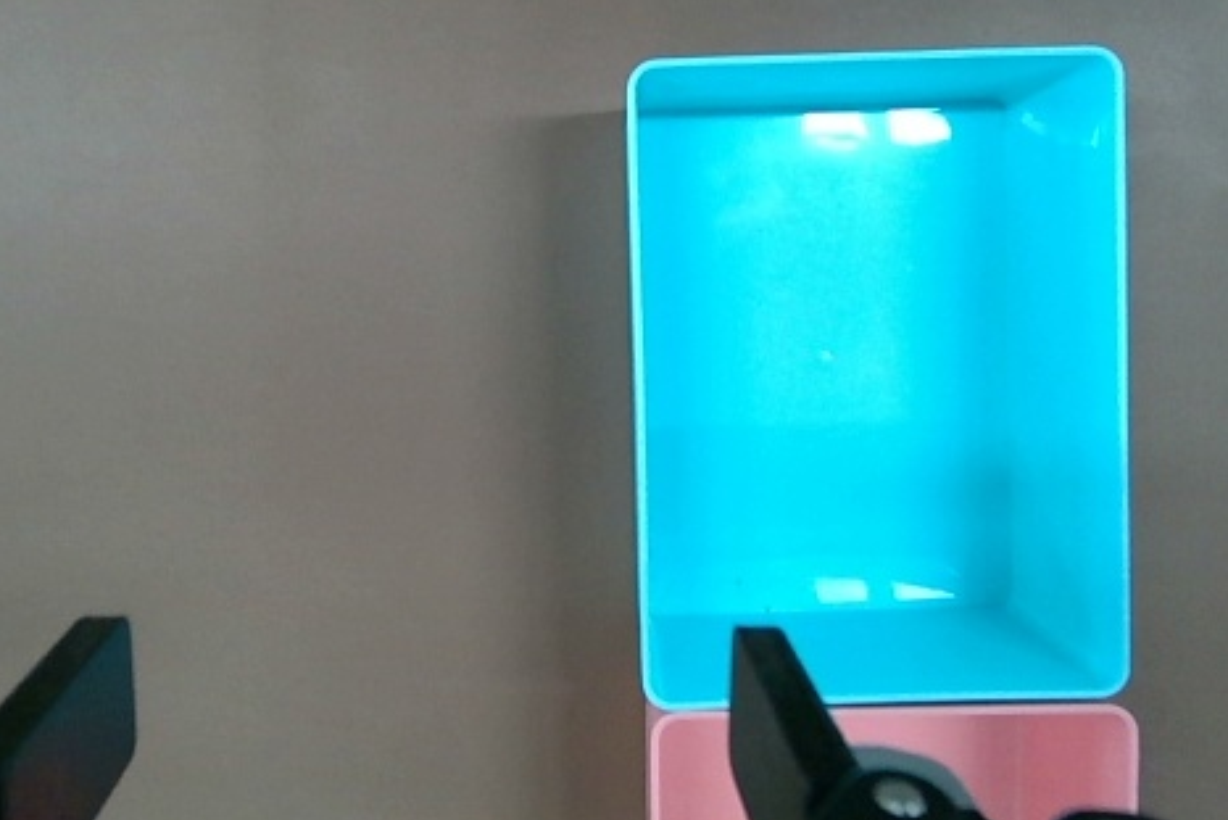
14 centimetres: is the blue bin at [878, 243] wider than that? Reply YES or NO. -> YES
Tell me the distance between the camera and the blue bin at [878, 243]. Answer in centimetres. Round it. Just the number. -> 59
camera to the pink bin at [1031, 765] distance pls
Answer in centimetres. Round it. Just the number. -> 59
